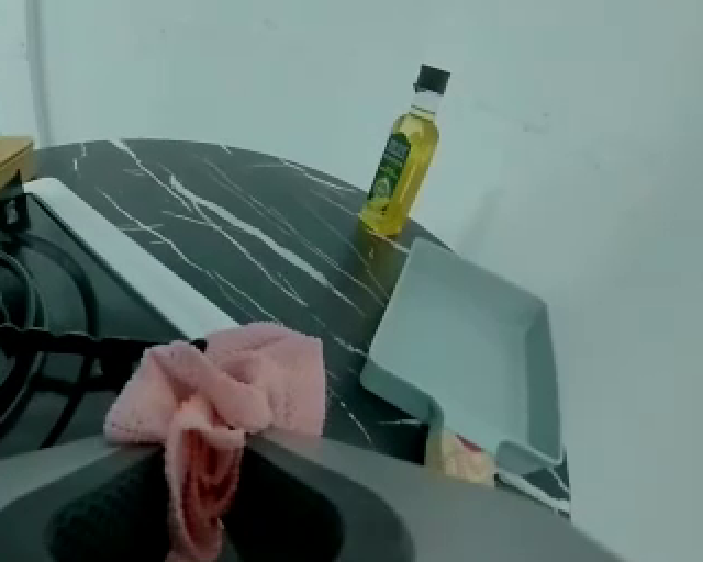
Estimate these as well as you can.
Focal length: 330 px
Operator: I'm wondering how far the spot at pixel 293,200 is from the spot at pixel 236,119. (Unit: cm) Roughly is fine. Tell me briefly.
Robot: Approximately 44 cm.
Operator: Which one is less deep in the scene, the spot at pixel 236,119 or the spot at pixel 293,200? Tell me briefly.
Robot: The spot at pixel 293,200, it seems.
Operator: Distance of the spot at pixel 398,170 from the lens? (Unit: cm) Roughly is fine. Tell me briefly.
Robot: 41 cm, roughly.
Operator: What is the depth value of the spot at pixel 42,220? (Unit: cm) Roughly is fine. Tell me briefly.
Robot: Its depth is about 15 cm.
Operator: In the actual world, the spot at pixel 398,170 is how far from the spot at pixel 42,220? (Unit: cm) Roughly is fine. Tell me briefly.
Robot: Roughly 38 cm in a straight line.
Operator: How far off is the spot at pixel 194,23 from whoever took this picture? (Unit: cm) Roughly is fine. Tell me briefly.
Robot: The camera is 56 cm from the spot at pixel 194,23.
